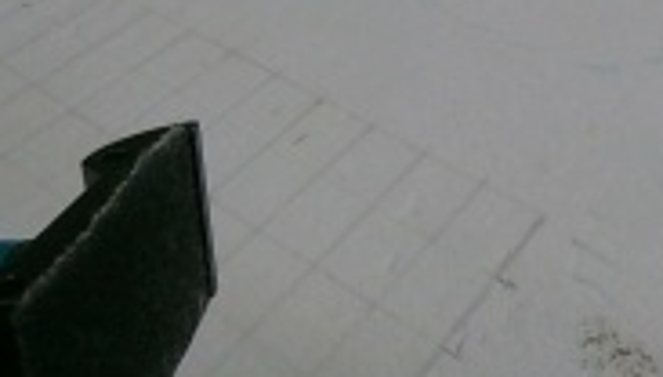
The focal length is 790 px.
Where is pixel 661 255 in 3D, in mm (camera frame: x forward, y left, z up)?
(194, -85, -17)

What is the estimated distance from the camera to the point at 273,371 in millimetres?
185

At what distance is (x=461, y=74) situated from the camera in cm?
24.6

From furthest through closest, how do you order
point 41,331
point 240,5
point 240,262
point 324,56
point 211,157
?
point 240,5 > point 324,56 > point 211,157 > point 240,262 > point 41,331

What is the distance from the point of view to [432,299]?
193 millimetres

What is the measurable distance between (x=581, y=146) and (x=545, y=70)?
3.5cm

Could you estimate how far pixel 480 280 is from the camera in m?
0.195

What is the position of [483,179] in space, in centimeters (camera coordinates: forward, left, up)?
(21.7, -4.3, 0.3)

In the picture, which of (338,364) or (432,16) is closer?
(338,364)

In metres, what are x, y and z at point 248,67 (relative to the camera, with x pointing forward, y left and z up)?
(0.256, 0.026, 0.039)

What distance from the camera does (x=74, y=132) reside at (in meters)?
0.243

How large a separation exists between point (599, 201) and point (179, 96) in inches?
5.13

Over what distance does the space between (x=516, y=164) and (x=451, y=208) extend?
0.081ft

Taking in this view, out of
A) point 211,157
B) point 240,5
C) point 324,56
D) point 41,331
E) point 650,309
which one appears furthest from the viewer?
point 240,5

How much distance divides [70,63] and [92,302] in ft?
0.674

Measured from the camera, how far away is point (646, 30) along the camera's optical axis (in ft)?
0.831

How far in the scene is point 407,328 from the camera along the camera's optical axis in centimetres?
18.9

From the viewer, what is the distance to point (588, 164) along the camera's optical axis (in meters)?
0.216

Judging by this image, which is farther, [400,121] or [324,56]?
[324,56]

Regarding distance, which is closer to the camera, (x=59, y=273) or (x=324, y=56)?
(x=59, y=273)

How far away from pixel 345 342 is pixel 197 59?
116 millimetres

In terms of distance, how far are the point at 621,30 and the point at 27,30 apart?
201mm

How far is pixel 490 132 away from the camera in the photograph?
22.8 cm
